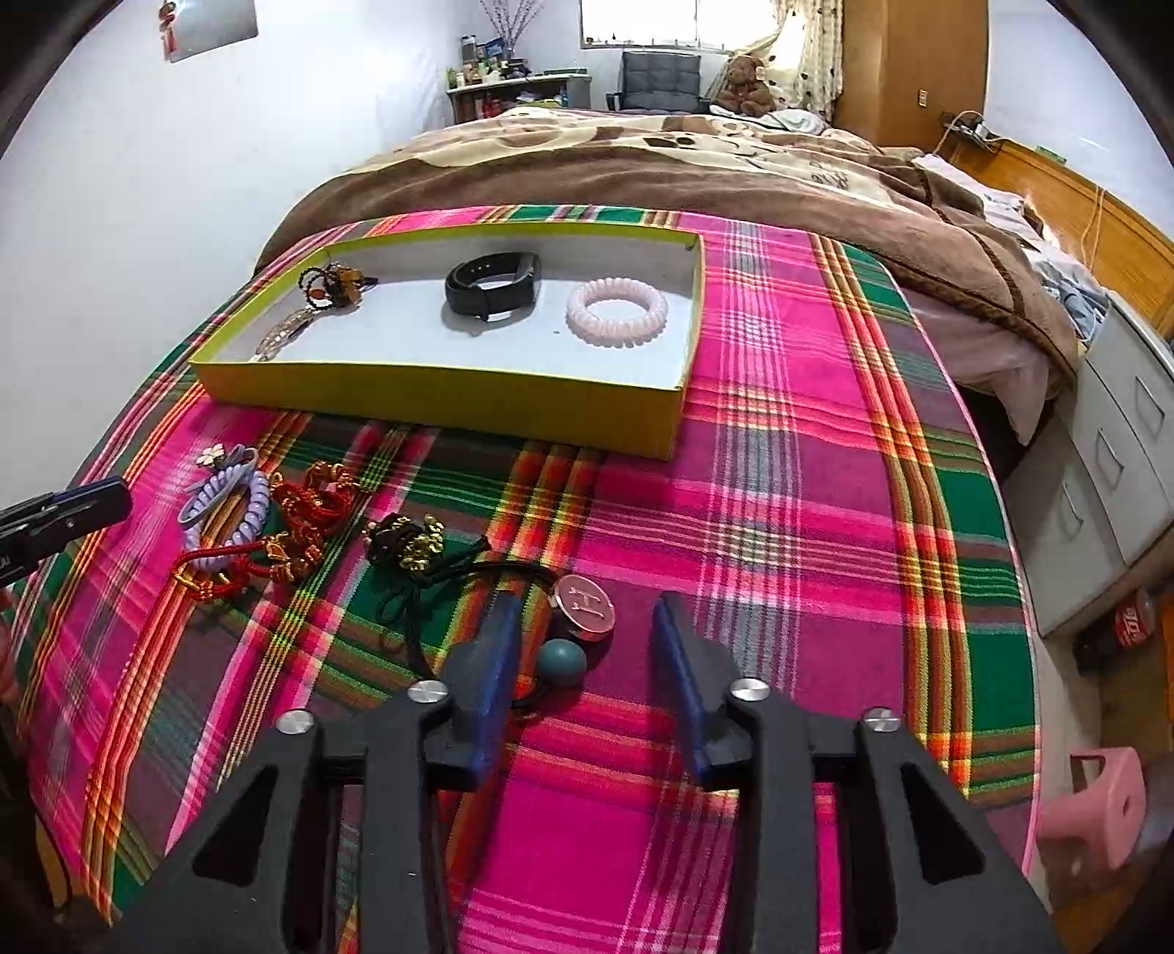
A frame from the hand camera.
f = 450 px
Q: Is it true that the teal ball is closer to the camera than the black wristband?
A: Yes
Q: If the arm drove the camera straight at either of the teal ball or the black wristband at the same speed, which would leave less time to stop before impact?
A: The teal ball
